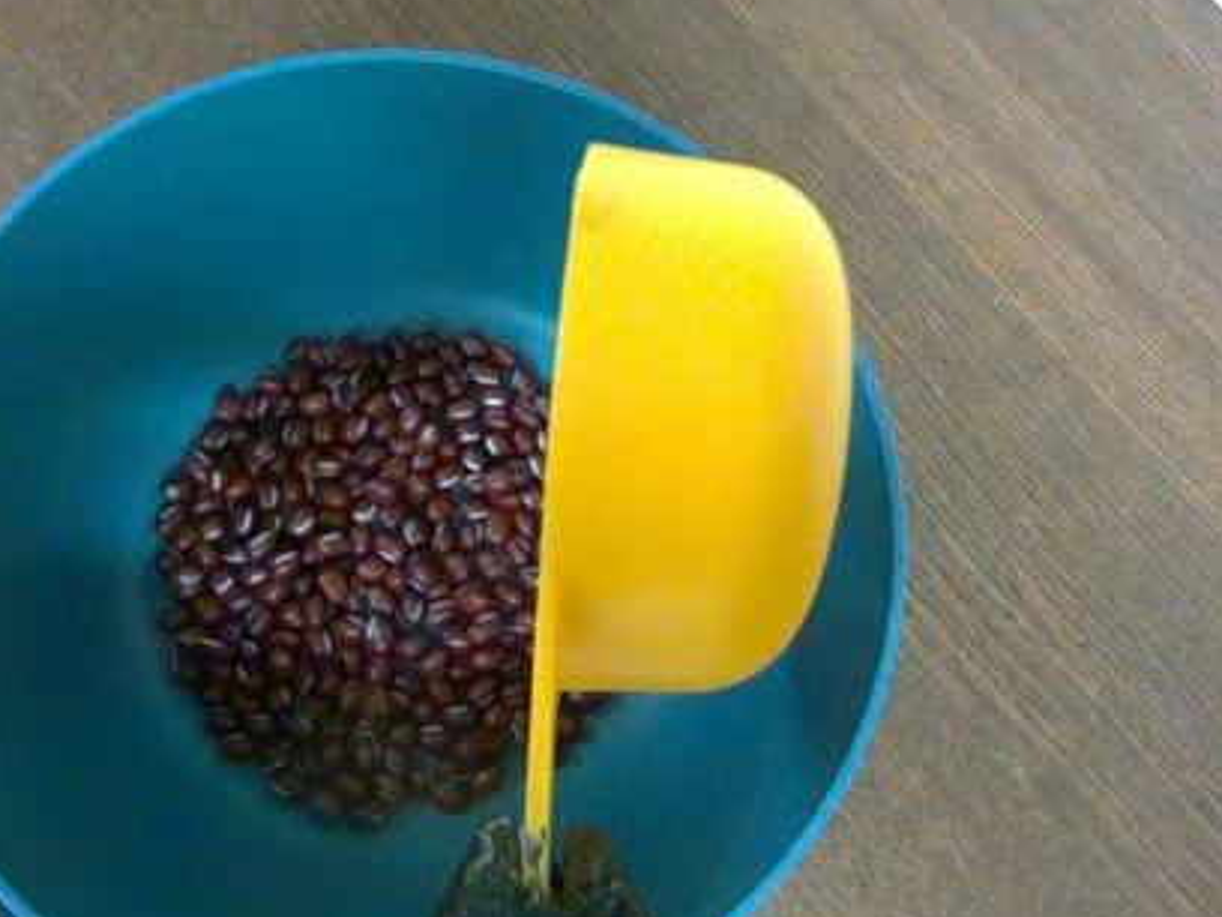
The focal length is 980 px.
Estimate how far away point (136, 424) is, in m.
0.205
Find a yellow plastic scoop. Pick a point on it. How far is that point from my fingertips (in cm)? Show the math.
Where the fingertips would meet: pixel (552, 870), depth ≈ 9.5 cm
Yellow plastic scoop: pixel (699, 427), depth ≈ 9.1 cm
Forward = object depth - fingertip depth = 9.1 - 9.5 = -0.4 cm
Right of the fingertips ≈ 1.4 cm
Down from the fingertips ≈ -4.3 cm
Total distance = sqrt(forward^2 + right^2 + down^2) = sqrt((-0.4)^2 + 1.4^2 + (-4.3)^2) = 4.5 cm
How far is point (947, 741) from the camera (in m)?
0.273
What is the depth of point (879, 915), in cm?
26.0
